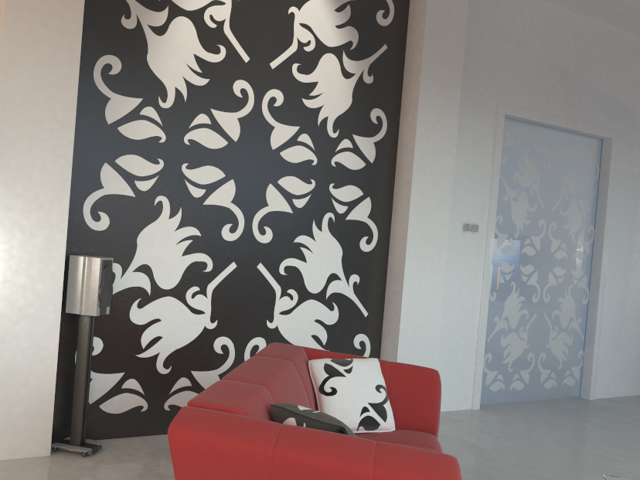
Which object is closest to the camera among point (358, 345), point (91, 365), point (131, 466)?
point (131, 466)

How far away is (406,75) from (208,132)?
5.46 ft

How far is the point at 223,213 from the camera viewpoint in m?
4.45

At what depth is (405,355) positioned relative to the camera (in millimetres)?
5067

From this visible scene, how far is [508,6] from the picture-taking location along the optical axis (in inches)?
226

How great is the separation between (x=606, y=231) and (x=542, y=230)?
0.76 m

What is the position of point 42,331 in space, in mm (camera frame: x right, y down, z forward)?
(-1512, 498, 3691)

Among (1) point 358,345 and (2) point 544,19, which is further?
(2) point 544,19

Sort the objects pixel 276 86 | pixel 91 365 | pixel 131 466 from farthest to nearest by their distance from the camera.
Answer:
pixel 276 86 > pixel 91 365 > pixel 131 466

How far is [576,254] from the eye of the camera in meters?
6.50

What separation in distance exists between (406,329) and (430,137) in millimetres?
1426

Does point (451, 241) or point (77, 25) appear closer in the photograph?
point (77, 25)

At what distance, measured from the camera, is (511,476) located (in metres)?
4.10

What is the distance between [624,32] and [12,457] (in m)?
6.23

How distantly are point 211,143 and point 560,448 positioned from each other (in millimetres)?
3165

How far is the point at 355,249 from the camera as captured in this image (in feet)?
16.5

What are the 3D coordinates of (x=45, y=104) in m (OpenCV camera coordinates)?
(-1.48, -0.73, 3.64)

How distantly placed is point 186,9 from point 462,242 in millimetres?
2800

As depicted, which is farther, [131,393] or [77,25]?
[131,393]

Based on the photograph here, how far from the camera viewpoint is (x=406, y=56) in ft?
17.0

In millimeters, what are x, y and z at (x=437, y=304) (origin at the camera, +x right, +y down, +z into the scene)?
(891, 492, 5214)

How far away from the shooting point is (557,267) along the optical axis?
6.37 metres

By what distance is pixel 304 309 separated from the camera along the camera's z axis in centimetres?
482
